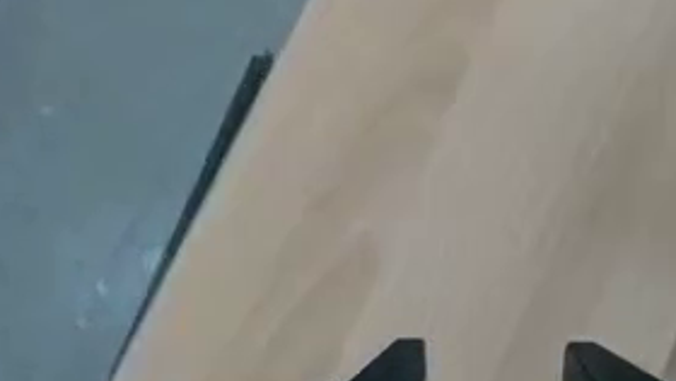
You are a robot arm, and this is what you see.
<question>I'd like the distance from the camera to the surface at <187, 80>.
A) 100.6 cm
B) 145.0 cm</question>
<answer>B</answer>
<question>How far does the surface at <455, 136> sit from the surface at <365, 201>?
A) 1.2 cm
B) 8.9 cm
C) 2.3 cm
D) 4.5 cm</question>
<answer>D</answer>
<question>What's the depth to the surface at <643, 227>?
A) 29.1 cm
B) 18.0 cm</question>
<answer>A</answer>
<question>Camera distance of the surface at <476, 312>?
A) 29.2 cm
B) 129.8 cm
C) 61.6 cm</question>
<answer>A</answer>
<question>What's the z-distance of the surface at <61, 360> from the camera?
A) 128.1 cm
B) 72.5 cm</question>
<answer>A</answer>
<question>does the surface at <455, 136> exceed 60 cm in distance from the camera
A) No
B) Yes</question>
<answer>A</answer>
